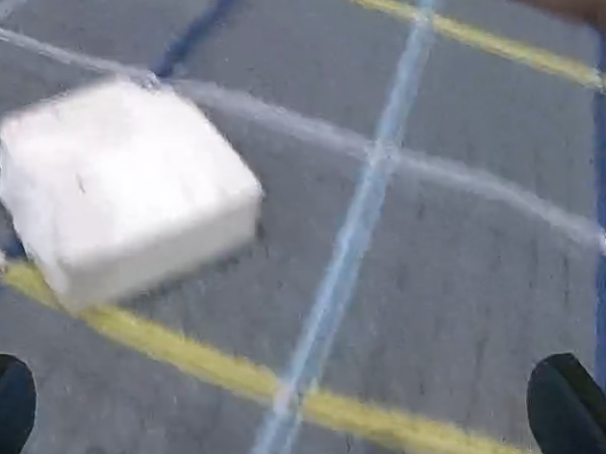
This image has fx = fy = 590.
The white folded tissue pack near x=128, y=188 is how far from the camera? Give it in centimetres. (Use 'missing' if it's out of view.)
17.9
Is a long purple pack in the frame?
Nope.
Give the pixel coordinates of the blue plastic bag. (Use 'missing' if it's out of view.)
missing
